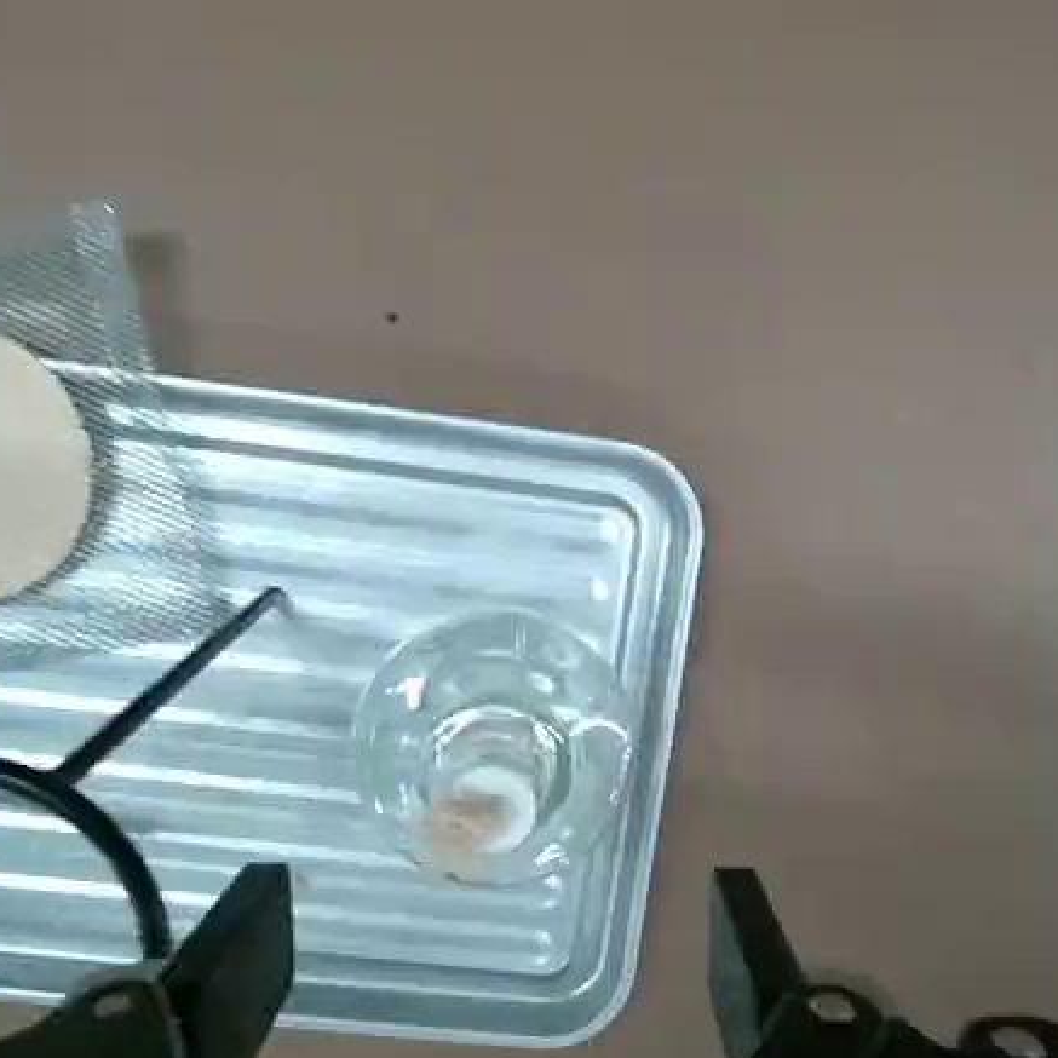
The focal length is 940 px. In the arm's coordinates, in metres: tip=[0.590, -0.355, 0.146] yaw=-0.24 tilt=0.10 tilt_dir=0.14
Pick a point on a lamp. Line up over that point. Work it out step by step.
Lamp: at (483, 763)
Going straight down, the gripper lands at: (498, 797)
Gap right in the image ≈ -0.003 m
Gap up in the image ≈ 0.005 m
Image right, in the arm's axes = (cos(yaw), sin(yaw)) = (cos(-0.24), sin(-0.24)) = (0.971, -0.238)
Image up, in the arm's axes = (-sin(yaw), cos(yaw)) = (0.238, 0.971)
Move = gap right · image right + gap up · image up = -0.003 · (0.971, -0.238) + 0.005 · (0.238, 0.971) = (-0.002, 0.006) m
Target = tip + move = (0.590, -0.355) + (-0.002, 0.006) = (0.588, -0.349) m
Length of the move = √((-0.002)² + 0.006²) = 0.006 m
Lined up to begin with (within 0.02 m)? 0.006 < 0.02, so yes
